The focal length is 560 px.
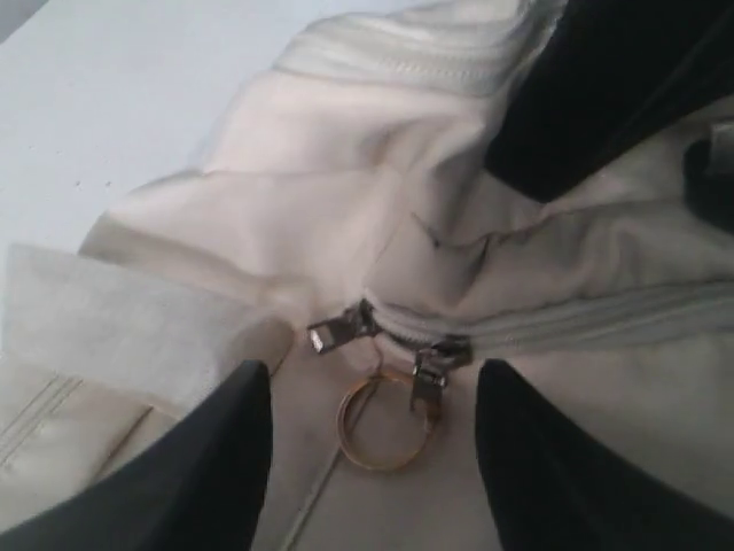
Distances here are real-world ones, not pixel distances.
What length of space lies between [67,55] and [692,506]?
55.4cm

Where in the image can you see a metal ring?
(343,431)

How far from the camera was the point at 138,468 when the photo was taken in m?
0.079

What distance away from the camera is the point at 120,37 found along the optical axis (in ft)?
1.608

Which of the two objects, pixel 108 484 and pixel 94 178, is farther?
pixel 94 178

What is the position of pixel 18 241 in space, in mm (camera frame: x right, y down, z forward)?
(-220, -5, 361)

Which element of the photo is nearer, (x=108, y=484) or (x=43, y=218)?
(x=108, y=484)

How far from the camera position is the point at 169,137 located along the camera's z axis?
0.390 m

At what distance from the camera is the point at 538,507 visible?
0.272 feet

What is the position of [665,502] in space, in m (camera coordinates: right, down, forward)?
(0.037, 0.031, 0.070)

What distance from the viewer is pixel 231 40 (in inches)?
17.59

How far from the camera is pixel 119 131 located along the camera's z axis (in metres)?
0.407

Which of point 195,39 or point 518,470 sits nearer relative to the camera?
point 518,470

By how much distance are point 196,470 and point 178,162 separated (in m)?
0.323

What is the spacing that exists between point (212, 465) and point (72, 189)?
0.353 metres

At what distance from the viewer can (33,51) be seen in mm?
511

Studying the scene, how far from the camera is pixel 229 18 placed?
0.466 meters

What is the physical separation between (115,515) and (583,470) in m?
0.059
